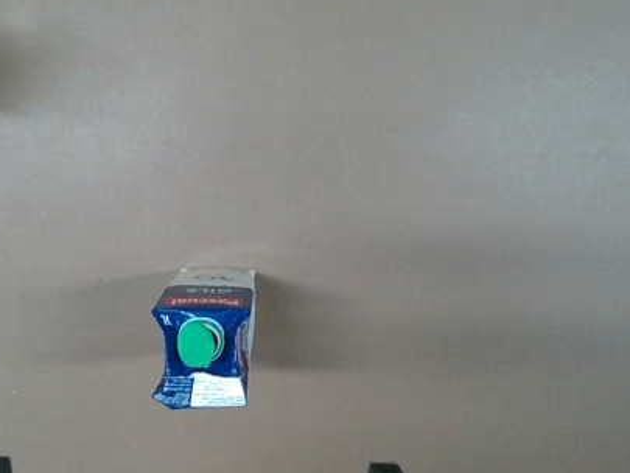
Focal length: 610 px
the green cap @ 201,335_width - 3.1 centimeters.
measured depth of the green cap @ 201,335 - 41.7 centimeters.
